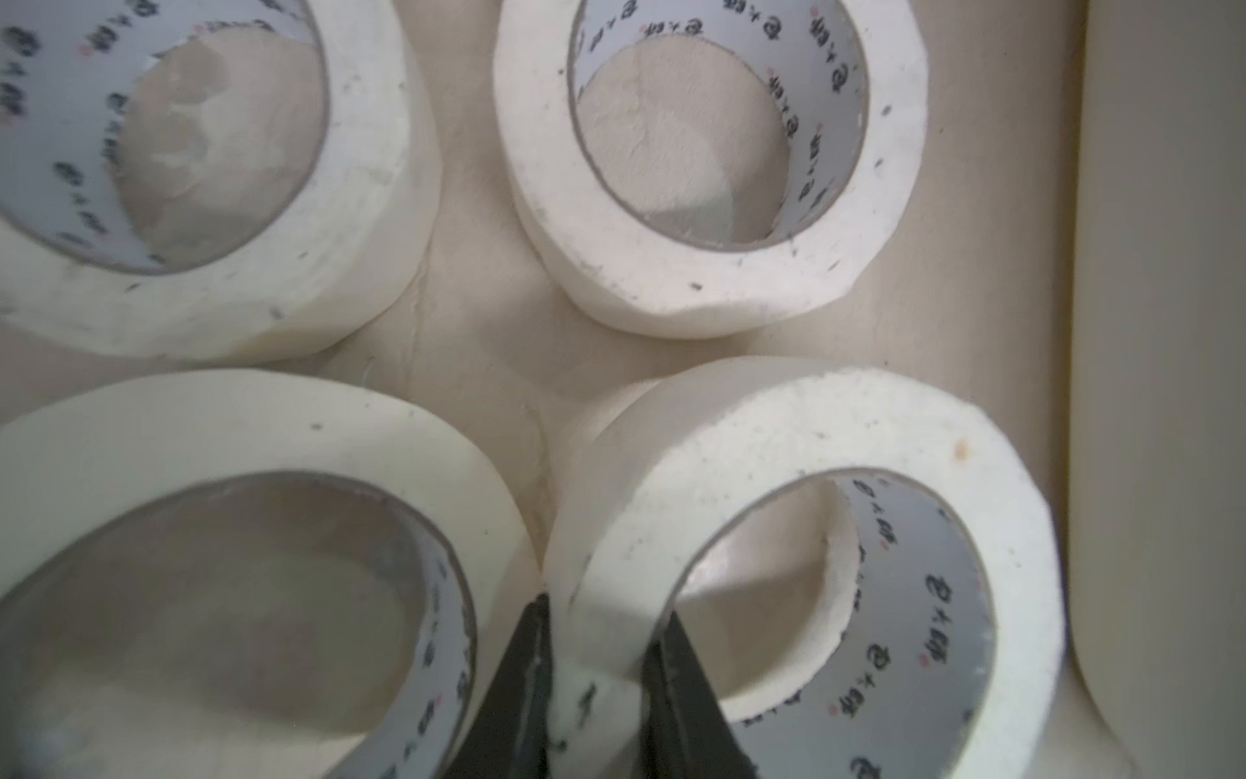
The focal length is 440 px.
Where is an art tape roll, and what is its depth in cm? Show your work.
Position in the image: (837, 58)
Endpoints: (510, 169), (917, 169)
Size in the image = 917 − 510 = 407 px
Real size ≈ 10.3 cm
Distance from the camera = focal length × real size / size in the image = 440 × 10.3 / 407 = 11.1 cm
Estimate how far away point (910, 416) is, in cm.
8.8
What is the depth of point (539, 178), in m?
0.103
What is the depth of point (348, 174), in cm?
9.6
